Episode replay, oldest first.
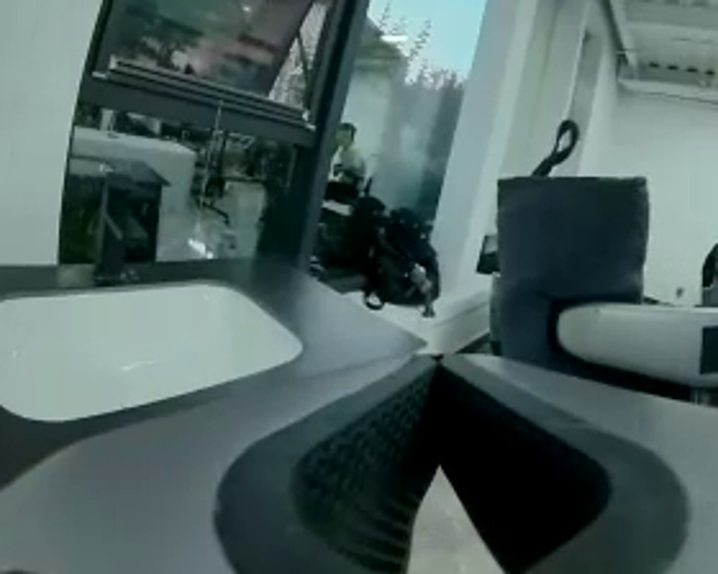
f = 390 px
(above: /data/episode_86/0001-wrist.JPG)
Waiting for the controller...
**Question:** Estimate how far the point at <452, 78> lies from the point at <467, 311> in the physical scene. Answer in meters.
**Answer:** 1.29 m

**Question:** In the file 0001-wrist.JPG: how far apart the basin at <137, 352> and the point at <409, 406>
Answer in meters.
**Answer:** 0.59 m

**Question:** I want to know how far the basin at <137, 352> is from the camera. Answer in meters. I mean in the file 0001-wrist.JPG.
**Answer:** 0.58 m

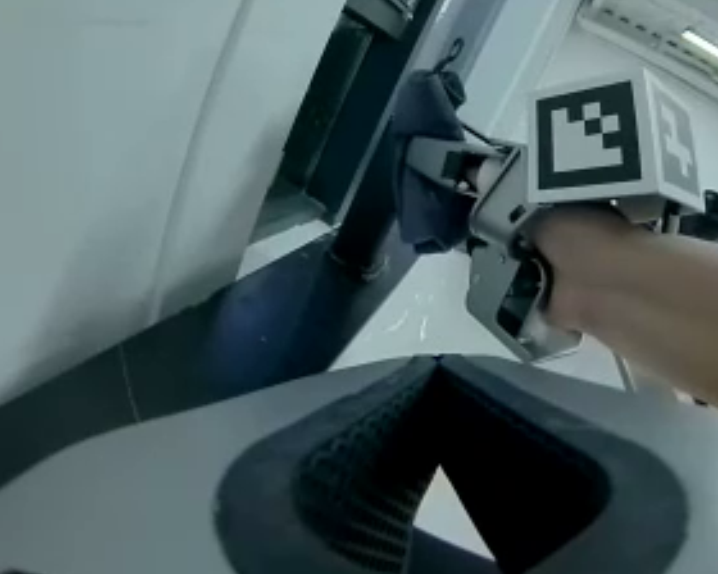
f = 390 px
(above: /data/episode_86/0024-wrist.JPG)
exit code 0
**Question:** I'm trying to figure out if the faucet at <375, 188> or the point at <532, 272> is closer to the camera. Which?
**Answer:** The point at <532, 272>

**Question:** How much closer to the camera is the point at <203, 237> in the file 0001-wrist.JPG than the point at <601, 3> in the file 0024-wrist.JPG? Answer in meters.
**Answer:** 1.66 m

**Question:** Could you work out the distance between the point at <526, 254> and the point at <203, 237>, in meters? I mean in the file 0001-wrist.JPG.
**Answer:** 1.37 m

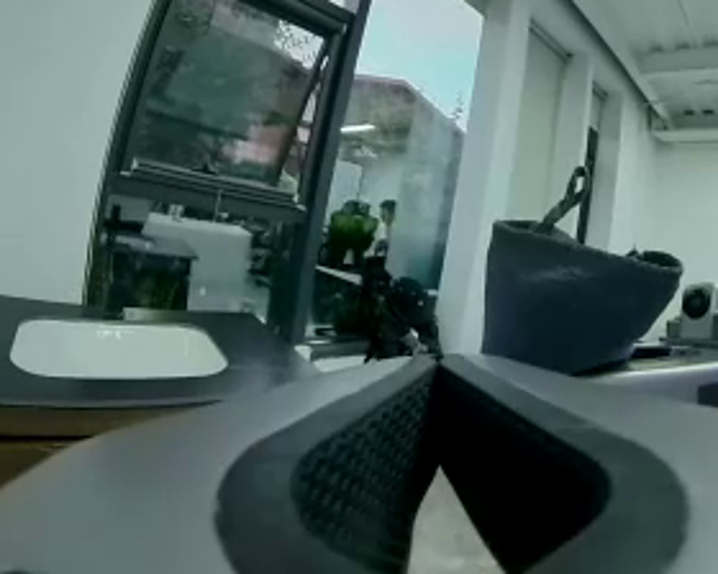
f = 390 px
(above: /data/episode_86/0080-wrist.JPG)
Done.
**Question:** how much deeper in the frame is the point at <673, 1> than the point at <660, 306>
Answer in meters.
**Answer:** 1.50 m

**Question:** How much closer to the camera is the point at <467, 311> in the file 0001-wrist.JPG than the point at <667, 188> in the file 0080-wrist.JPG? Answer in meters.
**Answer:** 1.08 m

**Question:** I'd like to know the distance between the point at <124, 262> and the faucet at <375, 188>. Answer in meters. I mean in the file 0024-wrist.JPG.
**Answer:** 0.22 m

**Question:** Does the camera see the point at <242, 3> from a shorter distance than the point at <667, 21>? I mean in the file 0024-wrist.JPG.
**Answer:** Yes

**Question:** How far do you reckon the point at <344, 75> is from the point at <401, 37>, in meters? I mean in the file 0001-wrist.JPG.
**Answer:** 0.49 m

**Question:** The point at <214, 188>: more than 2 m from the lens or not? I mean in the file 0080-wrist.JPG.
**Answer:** No

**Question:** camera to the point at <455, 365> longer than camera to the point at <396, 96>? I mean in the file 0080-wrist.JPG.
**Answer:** No

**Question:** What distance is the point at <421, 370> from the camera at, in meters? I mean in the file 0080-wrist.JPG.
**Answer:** 0.11 m

